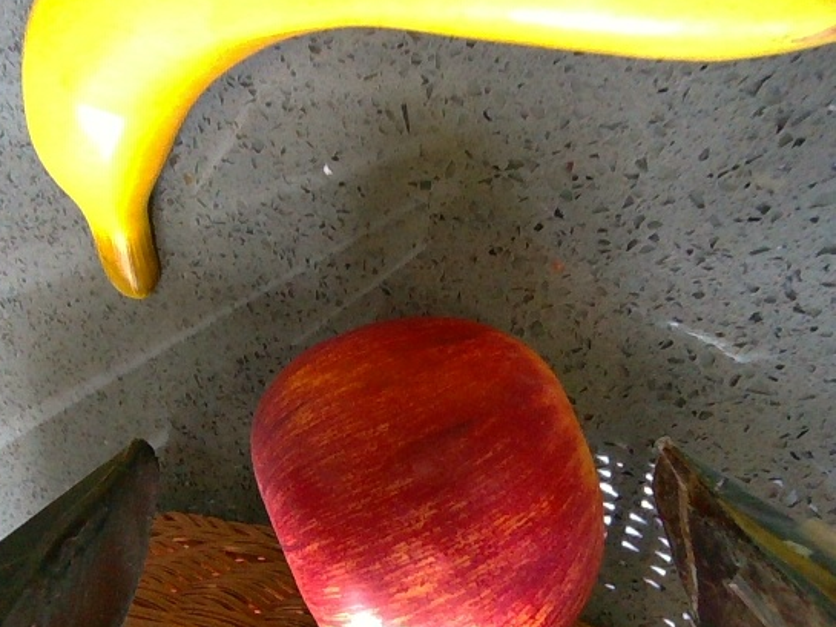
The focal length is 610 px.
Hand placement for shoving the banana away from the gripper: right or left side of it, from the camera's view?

right

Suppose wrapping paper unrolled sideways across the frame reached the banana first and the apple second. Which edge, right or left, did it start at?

left

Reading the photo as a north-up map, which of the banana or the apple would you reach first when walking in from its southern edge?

the apple

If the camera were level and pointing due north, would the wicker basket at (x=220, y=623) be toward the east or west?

west

